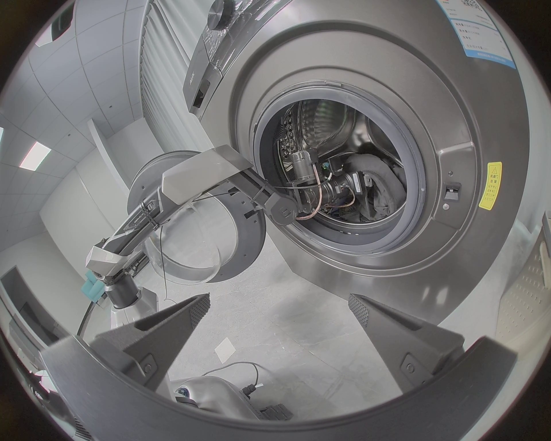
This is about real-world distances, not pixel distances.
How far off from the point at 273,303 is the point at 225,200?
1.642 ft

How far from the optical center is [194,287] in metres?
0.961

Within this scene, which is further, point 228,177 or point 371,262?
point 371,262

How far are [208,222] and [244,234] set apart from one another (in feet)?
0.346

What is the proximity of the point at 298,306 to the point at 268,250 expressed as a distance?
1.444 ft

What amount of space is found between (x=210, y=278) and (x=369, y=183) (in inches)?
17.86

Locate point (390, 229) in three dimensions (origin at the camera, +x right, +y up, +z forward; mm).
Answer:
(202, -15, 224)

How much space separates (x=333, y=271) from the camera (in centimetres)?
40.4

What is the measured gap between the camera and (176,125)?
5.033 feet

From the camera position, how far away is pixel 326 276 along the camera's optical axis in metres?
0.460

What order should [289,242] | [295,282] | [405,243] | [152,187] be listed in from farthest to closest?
[295,282] → [289,242] → [152,187] → [405,243]

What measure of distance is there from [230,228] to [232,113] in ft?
0.942

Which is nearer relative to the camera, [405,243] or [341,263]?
[405,243]

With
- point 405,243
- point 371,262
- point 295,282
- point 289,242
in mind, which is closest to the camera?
point 405,243

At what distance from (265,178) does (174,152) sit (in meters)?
0.245

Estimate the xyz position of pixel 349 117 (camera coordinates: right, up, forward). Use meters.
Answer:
(0.208, 0.291, 0.342)

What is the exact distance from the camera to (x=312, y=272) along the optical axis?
521 millimetres

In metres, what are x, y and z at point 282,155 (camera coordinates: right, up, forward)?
(0.018, 0.165, 0.361)

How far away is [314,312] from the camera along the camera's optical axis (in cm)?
50.5

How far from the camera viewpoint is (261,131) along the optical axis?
0.242 metres

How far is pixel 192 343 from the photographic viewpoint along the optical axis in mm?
572

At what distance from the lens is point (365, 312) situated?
0.075 meters

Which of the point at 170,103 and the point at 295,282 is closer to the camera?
the point at 295,282
